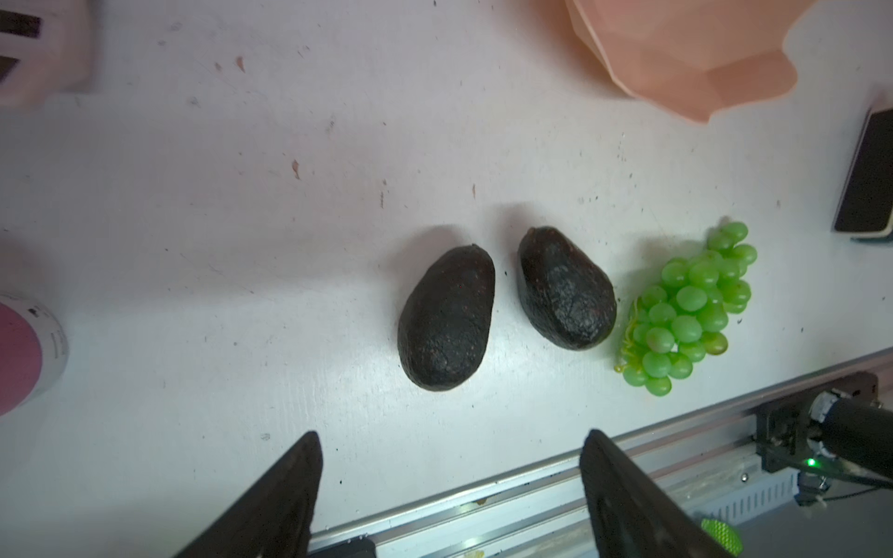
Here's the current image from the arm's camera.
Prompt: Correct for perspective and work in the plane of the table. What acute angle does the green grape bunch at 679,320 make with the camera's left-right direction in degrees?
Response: 41

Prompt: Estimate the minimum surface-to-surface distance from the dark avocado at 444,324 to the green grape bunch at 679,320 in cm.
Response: 13

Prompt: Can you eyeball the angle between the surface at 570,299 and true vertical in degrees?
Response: 76

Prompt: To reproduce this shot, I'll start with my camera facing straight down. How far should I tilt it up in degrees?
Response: 16

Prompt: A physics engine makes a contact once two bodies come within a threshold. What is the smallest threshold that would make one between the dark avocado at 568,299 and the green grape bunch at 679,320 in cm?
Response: 5

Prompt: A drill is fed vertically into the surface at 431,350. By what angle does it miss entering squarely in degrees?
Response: 17

